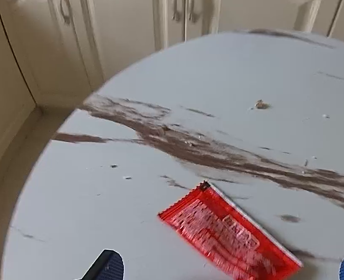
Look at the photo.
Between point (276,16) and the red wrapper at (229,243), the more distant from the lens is point (276,16).
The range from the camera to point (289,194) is 15.9 centimeters.
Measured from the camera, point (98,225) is 15.5 centimeters away.
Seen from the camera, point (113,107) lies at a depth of 22.5 centimeters.
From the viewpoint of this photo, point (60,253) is 14.5 centimeters away.
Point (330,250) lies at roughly 13.0 centimeters from the camera.
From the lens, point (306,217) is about 14.7 centimeters away.
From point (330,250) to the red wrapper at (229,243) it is 6.3 centimeters.
